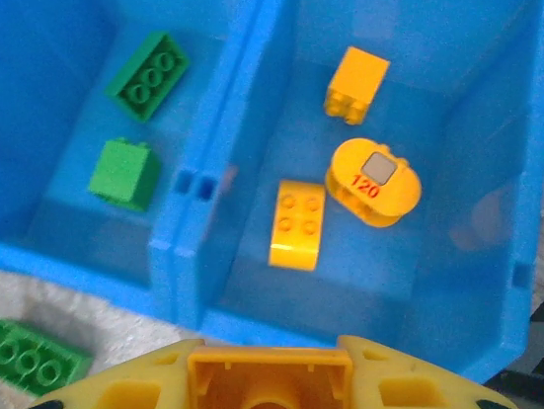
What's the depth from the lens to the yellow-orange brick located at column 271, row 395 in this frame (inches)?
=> Approx. 2.8 in.
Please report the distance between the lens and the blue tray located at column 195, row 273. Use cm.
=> Approx. 17.4 cm.
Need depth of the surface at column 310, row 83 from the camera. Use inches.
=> Approx. 12.2 in.
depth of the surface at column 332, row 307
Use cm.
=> Approx. 26.4 cm.
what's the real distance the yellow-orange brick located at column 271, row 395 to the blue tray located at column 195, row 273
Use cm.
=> Approx. 10.9 cm.
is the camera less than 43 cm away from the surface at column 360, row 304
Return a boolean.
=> True
